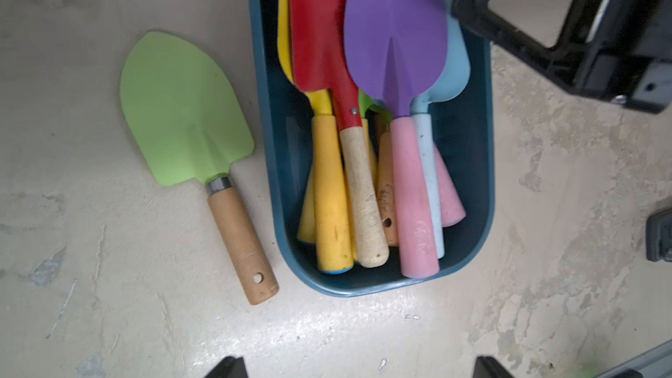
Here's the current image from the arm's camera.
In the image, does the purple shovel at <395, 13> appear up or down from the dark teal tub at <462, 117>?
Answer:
up
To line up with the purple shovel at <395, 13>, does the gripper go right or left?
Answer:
right
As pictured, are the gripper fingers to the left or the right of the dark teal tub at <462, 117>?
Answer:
left
